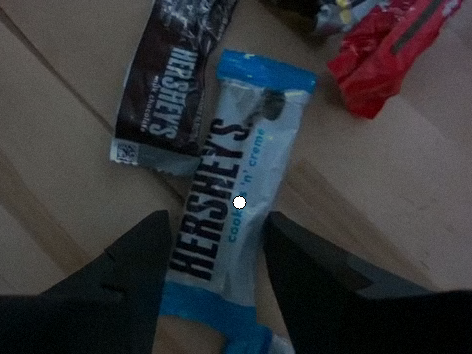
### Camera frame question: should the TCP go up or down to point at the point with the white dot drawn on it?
up

